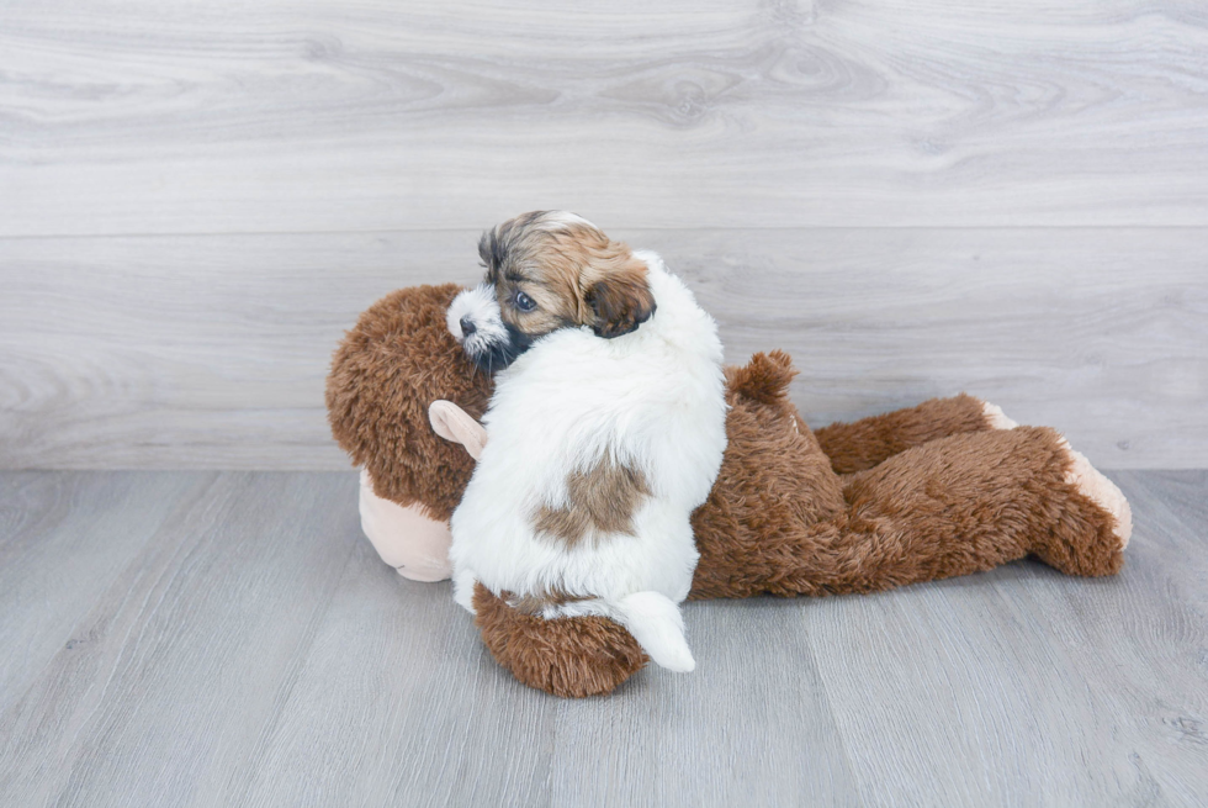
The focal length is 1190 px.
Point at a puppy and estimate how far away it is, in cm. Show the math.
Pixel: (588, 429)
Opposite edges: (570, 215), (658, 663)
Size in pixels = sqrt((658 - 570)**2 + (663 - 215)**2) = 457 px
True size ~ 25.9 cm
Distance from the camera = focal length * true size / size in pixels = 1190 * 25.9 / 457 = 67.4 cm
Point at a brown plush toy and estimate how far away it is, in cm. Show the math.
Pixel: (752, 507)
Opposite edges: (339, 439), (1128, 526)
Size in pixels = sqrt((1128 - 339)**2 + (526 - 439)**2) = 794 px
True size ~ 51.2 cm
Distance from the camera = focal length * true size / size in pixels = 1190 * 51.2 / 794 = 76.7 cm
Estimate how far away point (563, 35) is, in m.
0.811
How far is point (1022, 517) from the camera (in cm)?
77.8
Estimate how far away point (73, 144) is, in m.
0.854
